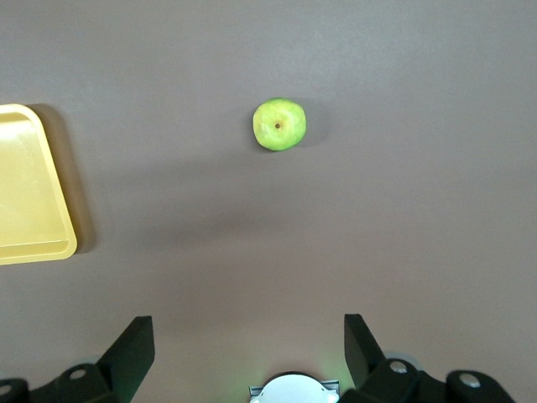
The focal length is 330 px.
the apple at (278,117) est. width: 7.3 cm
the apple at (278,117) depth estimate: 43.9 cm
